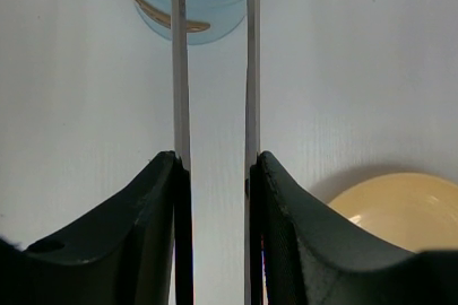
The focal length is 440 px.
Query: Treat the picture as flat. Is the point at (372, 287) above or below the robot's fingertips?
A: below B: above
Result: A
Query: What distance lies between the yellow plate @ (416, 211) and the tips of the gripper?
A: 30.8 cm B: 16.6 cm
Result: A
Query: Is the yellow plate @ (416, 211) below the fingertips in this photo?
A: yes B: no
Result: A
